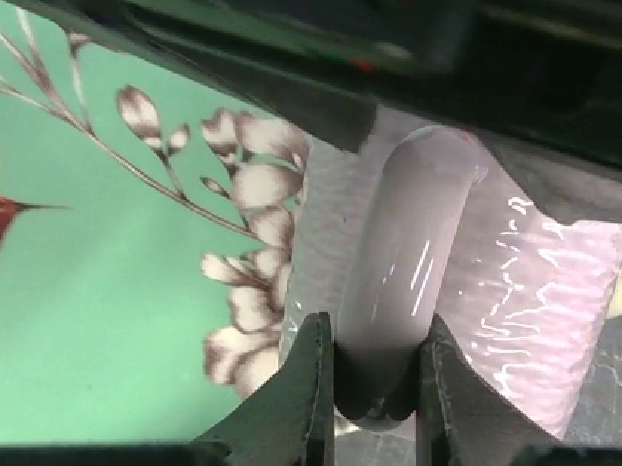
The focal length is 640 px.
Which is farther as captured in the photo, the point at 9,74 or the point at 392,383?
the point at 9,74

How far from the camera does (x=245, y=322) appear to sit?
249 millimetres

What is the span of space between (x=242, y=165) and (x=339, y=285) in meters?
0.098

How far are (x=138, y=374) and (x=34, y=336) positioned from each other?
0.036m

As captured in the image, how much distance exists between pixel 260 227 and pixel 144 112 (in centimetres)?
6.0

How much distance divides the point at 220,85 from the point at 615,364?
303 mm

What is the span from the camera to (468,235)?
171 millimetres

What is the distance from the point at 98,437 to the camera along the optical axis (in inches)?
8.77

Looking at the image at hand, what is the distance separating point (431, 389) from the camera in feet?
0.318

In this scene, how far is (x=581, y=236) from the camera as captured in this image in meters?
0.171

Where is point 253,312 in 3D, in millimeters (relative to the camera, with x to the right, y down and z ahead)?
(-21, 31, 251)

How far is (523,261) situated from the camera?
0.172m

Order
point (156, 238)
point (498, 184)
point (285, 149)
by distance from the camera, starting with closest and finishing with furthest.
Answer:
1. point (498, 184)
2. point (156, 238)
3. point (285, 149)

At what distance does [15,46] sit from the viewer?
0.768 feet

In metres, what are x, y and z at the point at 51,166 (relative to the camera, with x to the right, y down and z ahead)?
(-0.088, -0.022, 0.232)

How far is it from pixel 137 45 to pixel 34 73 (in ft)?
0.558

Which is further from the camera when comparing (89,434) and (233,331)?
(233,331)

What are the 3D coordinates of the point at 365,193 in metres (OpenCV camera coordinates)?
(0.015, -0.010, 0.169)

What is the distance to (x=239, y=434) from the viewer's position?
8.1cm

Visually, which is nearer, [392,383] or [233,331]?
[392,383]

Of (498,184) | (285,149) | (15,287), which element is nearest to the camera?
(498,184)

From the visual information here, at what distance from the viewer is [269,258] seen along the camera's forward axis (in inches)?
10.11

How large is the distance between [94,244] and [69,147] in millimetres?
35
